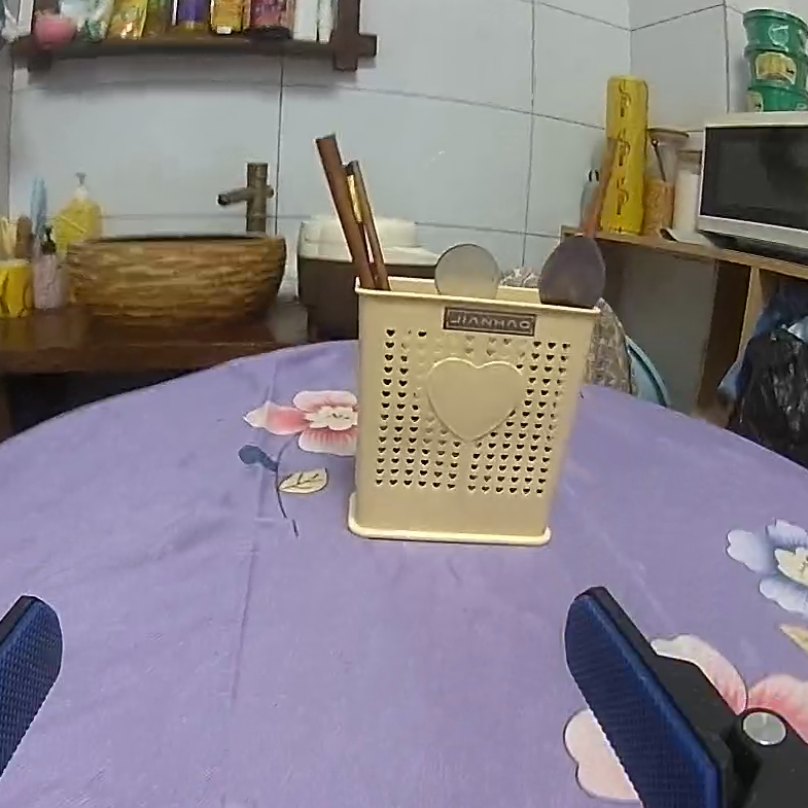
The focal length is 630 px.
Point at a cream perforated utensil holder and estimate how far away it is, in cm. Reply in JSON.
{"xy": [463, 427], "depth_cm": 36.2}
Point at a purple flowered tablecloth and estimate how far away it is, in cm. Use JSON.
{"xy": [312, 704], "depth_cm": 25.4}
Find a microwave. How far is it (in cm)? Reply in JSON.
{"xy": [796, 179], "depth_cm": 77.3}
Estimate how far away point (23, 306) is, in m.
1.126
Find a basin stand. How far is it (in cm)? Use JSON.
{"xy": [54, 344], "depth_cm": 90.4}
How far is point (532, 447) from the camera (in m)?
0.368
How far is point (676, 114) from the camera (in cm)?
116.0
